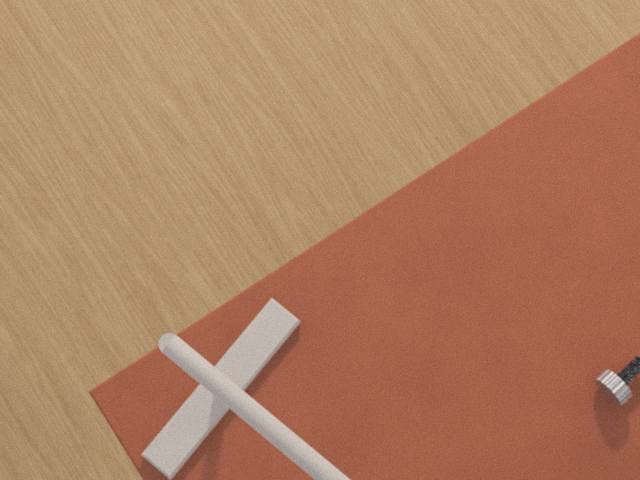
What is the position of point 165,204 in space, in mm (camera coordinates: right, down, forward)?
(-218, -50, 1552)

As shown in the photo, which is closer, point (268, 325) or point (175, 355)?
point (175, 355)

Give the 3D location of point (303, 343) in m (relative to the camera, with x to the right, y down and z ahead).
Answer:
(-0.013, 0.084, 0.889)

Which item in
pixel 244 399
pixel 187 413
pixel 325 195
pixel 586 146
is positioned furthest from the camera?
pixel 325 195

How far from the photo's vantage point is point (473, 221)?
910 millimetres

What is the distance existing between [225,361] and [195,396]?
0.036 meters

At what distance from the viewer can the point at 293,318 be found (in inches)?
34.70

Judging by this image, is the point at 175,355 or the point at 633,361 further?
the point at 633,361

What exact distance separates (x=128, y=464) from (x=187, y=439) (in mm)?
653

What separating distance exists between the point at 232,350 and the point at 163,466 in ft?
0.342

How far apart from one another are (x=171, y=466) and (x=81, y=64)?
0.882m

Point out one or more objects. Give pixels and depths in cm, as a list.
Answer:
- bolt (618,382): 85.6 cm

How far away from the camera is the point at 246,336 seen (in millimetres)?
878

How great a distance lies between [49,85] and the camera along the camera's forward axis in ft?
5.205

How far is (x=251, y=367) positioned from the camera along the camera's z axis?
2.865ft

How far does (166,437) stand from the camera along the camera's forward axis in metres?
0.862

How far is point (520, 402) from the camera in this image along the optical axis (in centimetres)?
88.1

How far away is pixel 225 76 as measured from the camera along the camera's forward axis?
1590mm
